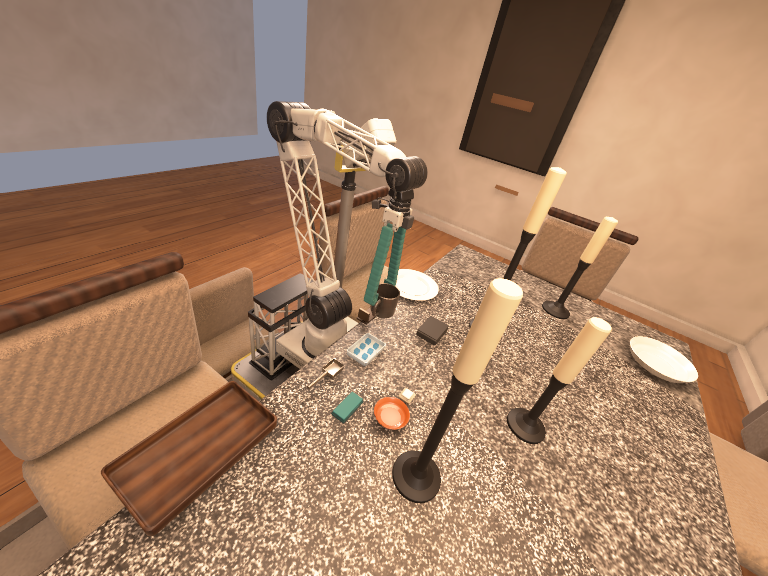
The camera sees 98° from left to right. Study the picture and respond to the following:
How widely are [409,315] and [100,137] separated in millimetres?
5257

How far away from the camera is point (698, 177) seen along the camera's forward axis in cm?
271.7

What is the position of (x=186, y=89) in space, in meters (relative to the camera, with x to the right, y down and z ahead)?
(-2.934, -2.949, 4.936)

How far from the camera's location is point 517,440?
1.035m

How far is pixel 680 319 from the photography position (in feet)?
10.412

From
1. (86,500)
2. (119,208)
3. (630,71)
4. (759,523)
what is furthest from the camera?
(119,208)

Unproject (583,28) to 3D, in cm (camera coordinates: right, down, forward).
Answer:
(161.5, -210.1, 269.0)

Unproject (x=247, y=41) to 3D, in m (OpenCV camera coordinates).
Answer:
(-2.196, -3.966, 5.345)

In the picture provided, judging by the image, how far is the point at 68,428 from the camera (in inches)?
39.29

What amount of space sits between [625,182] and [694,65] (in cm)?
88.8

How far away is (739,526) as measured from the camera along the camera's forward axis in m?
1.199

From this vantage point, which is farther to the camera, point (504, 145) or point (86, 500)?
point (504, 145)

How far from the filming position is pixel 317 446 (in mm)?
908

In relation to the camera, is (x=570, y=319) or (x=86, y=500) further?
(x=570, y=319)

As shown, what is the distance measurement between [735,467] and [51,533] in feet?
8.939

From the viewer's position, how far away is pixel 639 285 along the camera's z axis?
3.250 metres

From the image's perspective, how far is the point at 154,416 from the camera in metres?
1.145

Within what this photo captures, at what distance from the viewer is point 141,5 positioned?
411.9 cm

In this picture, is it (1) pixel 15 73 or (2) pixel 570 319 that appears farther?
(1) pixel 15 73

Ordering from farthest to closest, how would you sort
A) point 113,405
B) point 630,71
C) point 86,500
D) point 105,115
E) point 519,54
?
1. point 105,115
2. point 519,54
3. point 630,71
4. point 113,405
5. point 86,500

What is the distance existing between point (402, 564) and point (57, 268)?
2.994m

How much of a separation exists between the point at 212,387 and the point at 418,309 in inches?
34.92

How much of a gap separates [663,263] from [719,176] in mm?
792
